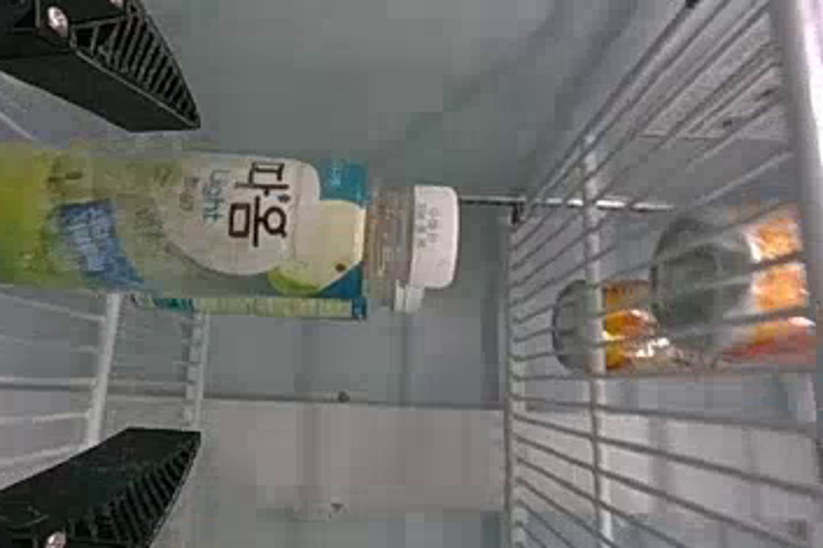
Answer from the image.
The estimated width of the white cap @ (437, 204) is 1.6 centimeters.
The overall length of the white cap @ (437, 204) works out to 3.7 centimeters.
